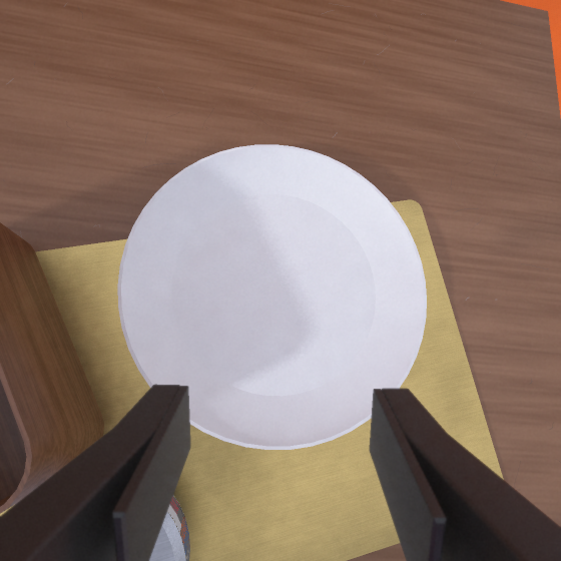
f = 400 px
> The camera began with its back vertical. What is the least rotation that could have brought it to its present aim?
74°
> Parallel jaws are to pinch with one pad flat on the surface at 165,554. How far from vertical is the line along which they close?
0°
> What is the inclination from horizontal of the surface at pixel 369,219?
28°
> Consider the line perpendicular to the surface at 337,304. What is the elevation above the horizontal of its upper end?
90°
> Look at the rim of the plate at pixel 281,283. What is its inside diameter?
0.175 m
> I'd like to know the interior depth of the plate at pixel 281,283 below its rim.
0.015 m
